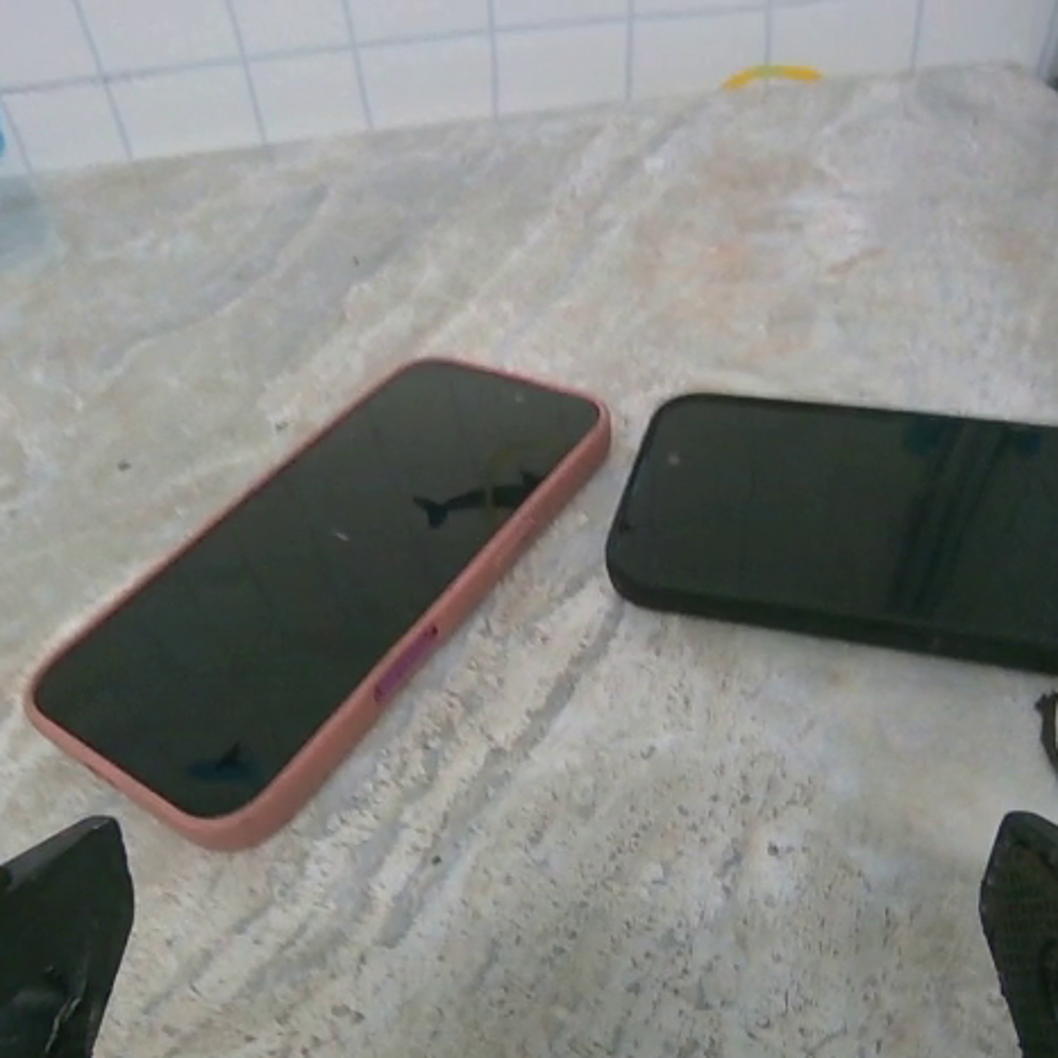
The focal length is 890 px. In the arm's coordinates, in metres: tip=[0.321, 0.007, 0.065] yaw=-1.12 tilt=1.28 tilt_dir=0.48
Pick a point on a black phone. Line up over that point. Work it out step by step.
Black phone: at (941, 550)
Where the gripper would land: (601, 1056)
Error right in the image ≈ 0.080 m
Error up in the image ≈ 0.095 m
Image right, in the arm's axes = (cos(yaw), sin(yaw)) = (cos(-1.12), sin(-1.12)) = (0.436, -0.900)
Image up, in the arm's axes = (-sin(yaw), cos(yaw)) = (0.900, 0.436)
Move = error right * image right + error up * image up = 0.080 * (0.436, -0.900) + 0.095 * (0.900, 0.436) = (0.120, -0.031) m
Goal = tip + move = (0.321, 0.007) + (0.120, -0.031) = (0.441, -0.024) m
Length of the move = sqrt(0.120^2 + (-0.031)^2) = 0.124 m
Already lined up (within 0.02 m)? 0.124 >= 0.02, so no
